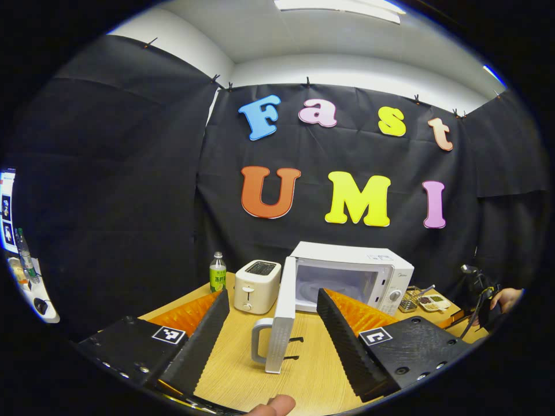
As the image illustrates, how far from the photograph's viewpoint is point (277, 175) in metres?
0.926

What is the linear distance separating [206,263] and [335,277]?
2.306ft

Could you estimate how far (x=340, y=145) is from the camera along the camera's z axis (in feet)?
2.906

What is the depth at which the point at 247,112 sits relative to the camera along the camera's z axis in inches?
37.80

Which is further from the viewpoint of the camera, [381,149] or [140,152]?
[381,149]

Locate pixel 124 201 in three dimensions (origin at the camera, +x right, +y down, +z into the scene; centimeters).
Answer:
(-66.2, -3.4, 59.8)

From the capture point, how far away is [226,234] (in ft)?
3.019

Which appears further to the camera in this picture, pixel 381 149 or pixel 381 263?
pixel 381 149

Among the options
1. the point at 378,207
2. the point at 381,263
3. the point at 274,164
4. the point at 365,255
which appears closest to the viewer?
the point at 381,263

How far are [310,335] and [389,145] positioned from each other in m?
1.047

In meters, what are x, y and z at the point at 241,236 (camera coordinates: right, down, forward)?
(-0.181, 0.161, 0.916)

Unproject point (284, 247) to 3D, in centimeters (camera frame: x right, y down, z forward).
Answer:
(3.6, 21.7, 88.7)

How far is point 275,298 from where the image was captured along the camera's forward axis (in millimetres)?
567

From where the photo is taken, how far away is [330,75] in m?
0.901

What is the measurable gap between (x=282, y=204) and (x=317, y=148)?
383 millimetres

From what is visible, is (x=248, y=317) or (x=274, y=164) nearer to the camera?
(x=248, y=317)

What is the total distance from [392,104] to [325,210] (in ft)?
2.928

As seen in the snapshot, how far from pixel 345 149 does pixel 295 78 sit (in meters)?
0.685

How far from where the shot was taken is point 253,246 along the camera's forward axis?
2.973ft

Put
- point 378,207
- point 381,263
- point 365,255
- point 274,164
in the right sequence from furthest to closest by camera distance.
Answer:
point 274,164 → point 378,207 → point 365,255 → point 381,263

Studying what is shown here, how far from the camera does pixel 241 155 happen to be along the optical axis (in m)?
0.952

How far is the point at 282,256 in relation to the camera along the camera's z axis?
882 millimetres

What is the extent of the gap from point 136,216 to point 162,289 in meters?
0.448
